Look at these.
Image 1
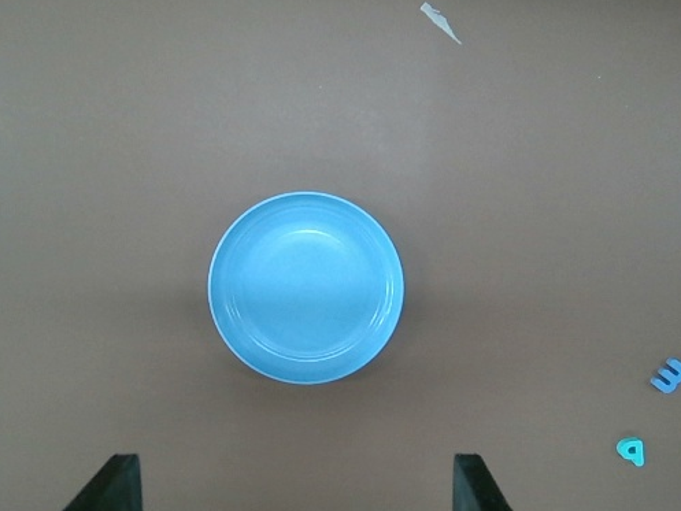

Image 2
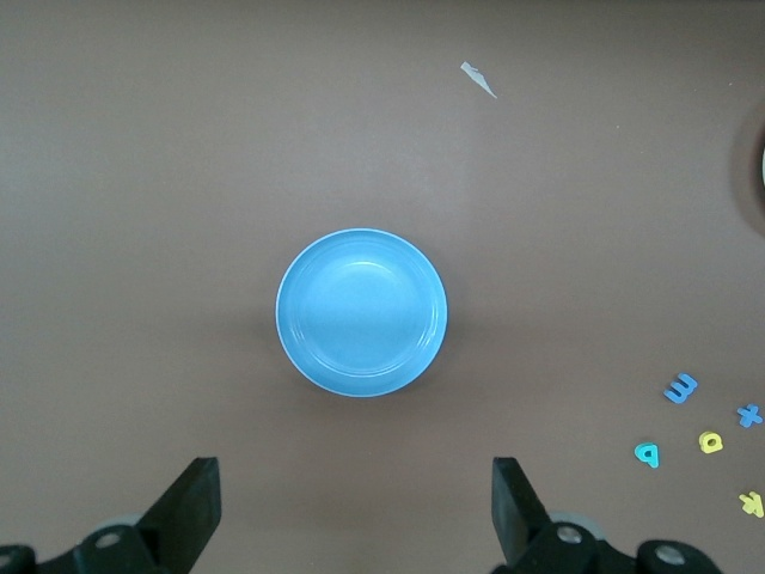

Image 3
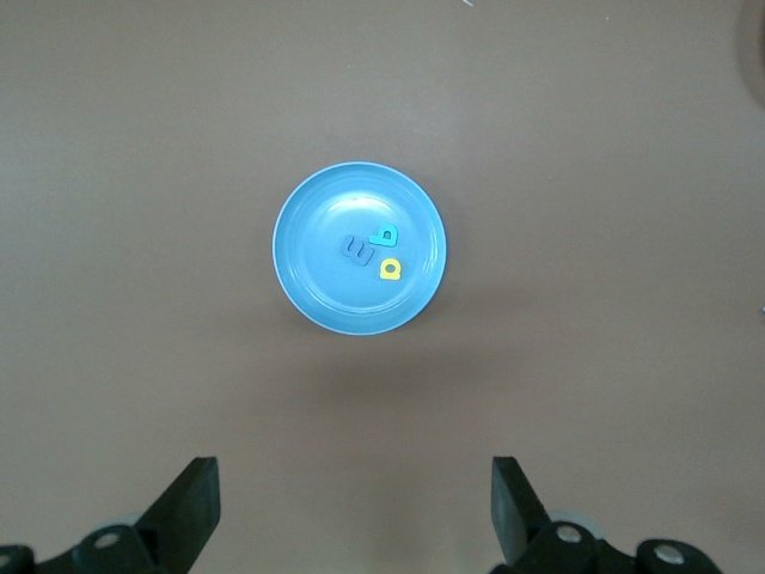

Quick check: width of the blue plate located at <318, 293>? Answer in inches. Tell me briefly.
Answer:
The estimated width of the blue plate located at <318, 293> is 7.8 inches.
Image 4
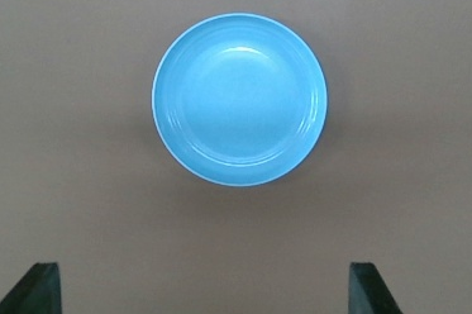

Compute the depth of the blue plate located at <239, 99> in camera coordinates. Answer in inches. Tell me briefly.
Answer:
The z-distance from the camera to the blue plate located at <239, 99> is 22.4 inches.
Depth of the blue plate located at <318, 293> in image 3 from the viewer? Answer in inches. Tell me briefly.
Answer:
The blue plate located at <318, 293> in image 3 sits 21.6 inches from the camera.
